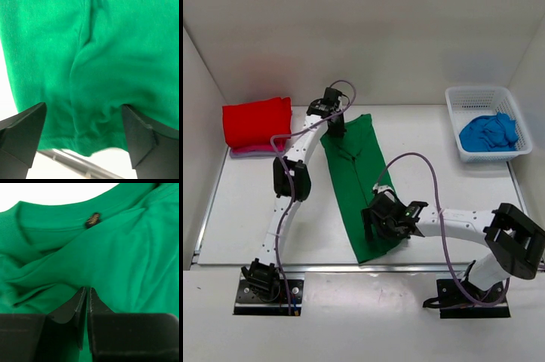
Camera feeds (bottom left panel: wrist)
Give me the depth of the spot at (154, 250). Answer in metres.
0.162m
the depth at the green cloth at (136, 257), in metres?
0.162m
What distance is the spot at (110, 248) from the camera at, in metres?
0.155m
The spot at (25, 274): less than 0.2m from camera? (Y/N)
Y
